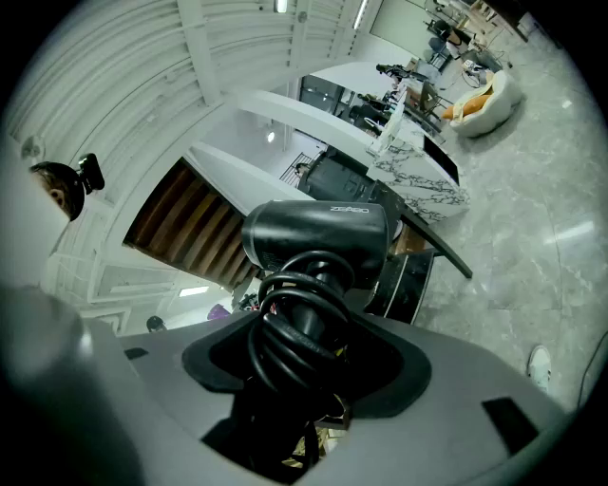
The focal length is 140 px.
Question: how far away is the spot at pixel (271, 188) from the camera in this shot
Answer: 1303 mm.

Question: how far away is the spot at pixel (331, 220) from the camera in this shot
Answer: 109 mm.

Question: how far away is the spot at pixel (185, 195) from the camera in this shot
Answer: 1555 mm.

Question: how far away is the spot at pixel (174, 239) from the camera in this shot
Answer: 1624 mm.

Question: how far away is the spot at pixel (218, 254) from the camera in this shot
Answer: 2277 mm.

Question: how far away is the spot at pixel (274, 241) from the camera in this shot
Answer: 118 mm.

